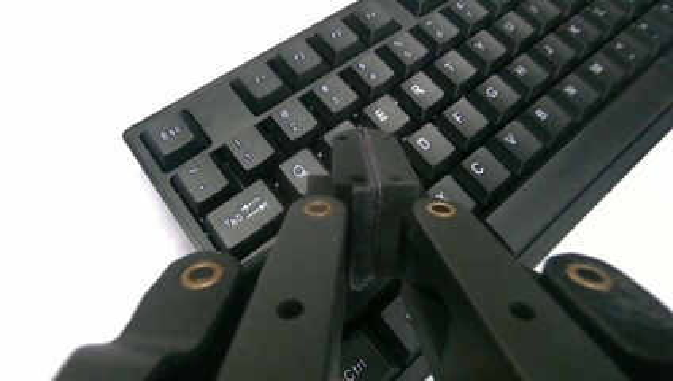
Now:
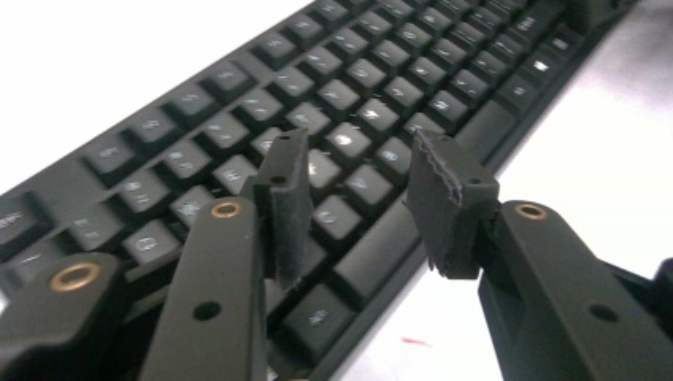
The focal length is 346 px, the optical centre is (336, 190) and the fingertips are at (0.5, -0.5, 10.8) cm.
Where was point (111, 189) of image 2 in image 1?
[262, 115]
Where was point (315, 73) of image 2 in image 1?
[460, 22]
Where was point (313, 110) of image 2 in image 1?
[460, 59]
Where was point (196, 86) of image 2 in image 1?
[341, 22]
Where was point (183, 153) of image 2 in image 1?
[331, 87]
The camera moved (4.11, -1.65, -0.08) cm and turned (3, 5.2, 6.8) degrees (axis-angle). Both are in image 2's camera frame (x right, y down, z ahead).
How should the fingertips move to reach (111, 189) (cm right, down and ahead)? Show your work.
In image 1: (262, 115)
Lens distortion: small
Corrected for the turn = (262, 115) rotated by (-3, -5.2, -6.8) degrees = (222, 143)
Parallax in x = 222 - 111 = 111 px
Pixels from centre = 222 - 336 = -114 px
Depth = (focal length · move right - pixels from centre · move ahead) / parallax = (346 · 4.11 - (-114) · (-0.08)) / 111 = (1422.06 - 9.12) / 111 = 1412.94 / 111 = 12.7 cm
Right of the camera = (x - centre x) · depth / focal length = (111 - 336) · 12.7 / 346 = -8.3 cm
Down from the camera = (y - centre y) · depth / focal length = (189 - 190) · 12.7 / 346 = 0.0 cm
From the fingertips = (right, down, depth) - fingertips = (-8.3, 0.0, 12.7) - (0.5, -0.5, 10.8) = (-8.8, 0.5, 1.9) cm
Between the fingers? no
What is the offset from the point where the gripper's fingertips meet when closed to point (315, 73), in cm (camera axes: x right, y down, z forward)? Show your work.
In image 1: (460, 22)
Lens distortion: small
Corrected for the turn = (460, 22) rotated by (-3, -5.2, -6.8) degrees = (405, 37)
Parallax in x = 405 - 315 = 90 px
Pixels from centre = 405 - 336 = 69 px
Depth = (focal length · move right - pixels from centre · move ahead) / parallax = (346 · 4.11 - 69 · (-0.08)) / 90 = (1422.06 - (-5.52)) / 90 = 1427.58 / 90 = 15.9 cm
Right of the camera = (x - centre x) · depth / focal length = (315 - 336) · 15.9 / 346 = -1.0 cm
Down from the camera = (y - centre y) · depth / focal length = (73 - 190) · 15.9 / 346 = -5.4 cm
From the fingertips = (right, down, depth) - fingertips = (-1.0, -5.4, 15.9) - (0.5, -0.5, 10.8) = (-1.5, -4.9, 5.1) cm
Between the fingers? no
